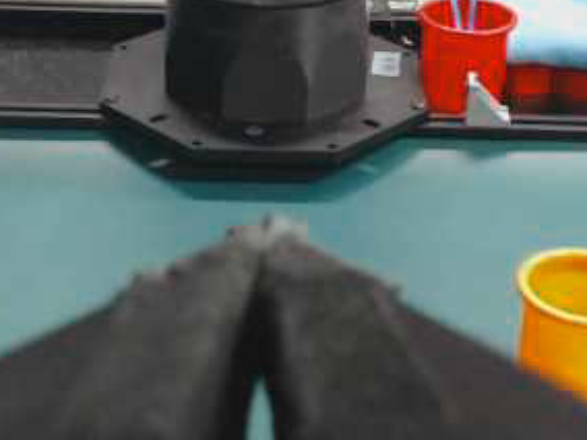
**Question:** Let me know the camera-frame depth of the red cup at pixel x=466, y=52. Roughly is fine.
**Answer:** 82 centimetres

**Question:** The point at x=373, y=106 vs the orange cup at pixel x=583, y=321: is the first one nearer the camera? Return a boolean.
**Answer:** false

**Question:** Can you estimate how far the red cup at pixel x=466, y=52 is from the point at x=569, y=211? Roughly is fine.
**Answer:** 13 centimetres

